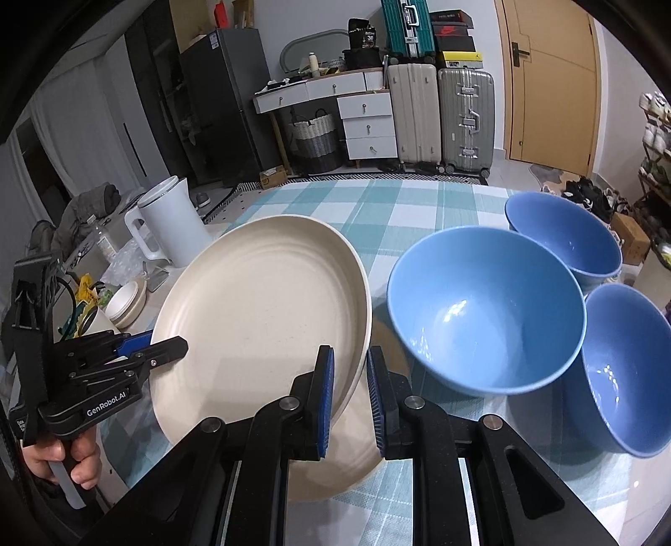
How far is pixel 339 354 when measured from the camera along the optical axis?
154mm

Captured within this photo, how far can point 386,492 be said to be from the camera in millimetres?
158

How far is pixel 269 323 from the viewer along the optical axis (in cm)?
18.2

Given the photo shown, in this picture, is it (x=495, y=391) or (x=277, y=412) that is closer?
(x=277, y=412)

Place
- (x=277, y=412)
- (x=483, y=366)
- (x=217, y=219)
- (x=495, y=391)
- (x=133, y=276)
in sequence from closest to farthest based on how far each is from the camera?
(x=277, y=412) < (x=495, y=391) < (x=483, y=366) < (x=133, y=276) < (x=217, y=219)

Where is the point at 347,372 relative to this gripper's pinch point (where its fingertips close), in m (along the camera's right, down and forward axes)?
(-0.001, 0.012, 0.016)

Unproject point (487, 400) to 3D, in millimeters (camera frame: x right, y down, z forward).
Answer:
(127, 101, 191)

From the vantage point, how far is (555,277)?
0.168m

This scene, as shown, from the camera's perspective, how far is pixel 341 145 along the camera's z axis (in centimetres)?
173.6

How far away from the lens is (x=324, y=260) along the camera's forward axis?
0.188m

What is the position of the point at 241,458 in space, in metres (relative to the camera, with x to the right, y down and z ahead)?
(-0.032, 0.052, 0.061)

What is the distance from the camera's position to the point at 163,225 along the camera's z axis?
20.41 inches

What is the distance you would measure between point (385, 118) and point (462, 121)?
0.495 meters

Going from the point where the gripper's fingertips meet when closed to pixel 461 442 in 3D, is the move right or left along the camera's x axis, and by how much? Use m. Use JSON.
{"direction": "right", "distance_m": 0.034}

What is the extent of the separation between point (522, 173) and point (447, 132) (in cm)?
70.0

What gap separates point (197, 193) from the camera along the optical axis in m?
2.156

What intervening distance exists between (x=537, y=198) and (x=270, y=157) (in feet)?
7.036

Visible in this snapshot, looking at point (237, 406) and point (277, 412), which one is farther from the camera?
point (237, 406)

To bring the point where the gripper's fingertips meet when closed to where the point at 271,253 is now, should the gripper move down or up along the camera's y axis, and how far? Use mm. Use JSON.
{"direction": "up", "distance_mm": 66}

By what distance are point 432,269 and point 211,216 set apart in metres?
1.915

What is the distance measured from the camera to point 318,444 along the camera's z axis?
0.216 feet

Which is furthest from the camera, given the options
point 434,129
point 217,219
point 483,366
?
point 217,219

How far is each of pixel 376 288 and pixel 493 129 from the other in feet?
5.260

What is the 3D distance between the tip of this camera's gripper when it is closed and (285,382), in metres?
0.054

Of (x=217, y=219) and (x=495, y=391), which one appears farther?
(x=217, y=219)

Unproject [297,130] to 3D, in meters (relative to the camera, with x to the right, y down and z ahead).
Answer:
(-0.360, -1.145, 1.575)

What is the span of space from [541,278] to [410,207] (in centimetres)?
28.3
